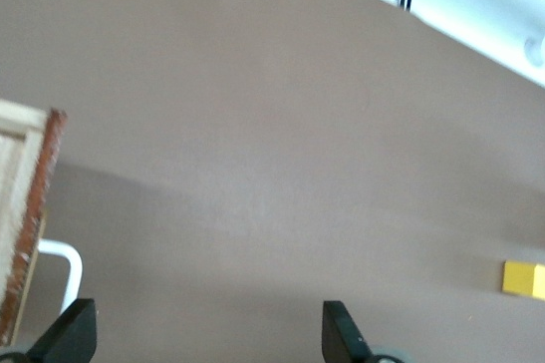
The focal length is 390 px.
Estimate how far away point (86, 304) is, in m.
0.143
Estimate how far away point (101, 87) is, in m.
0.419
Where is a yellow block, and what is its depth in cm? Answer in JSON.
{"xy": [524, 280], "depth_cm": 62.5}
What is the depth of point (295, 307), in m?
0.488
